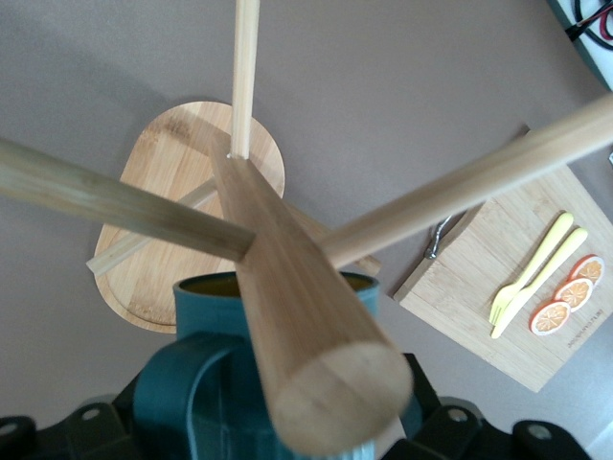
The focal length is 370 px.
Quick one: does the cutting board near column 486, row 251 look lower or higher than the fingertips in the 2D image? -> higher
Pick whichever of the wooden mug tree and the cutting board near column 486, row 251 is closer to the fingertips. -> wooden mug tree
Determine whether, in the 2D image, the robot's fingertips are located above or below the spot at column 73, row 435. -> above
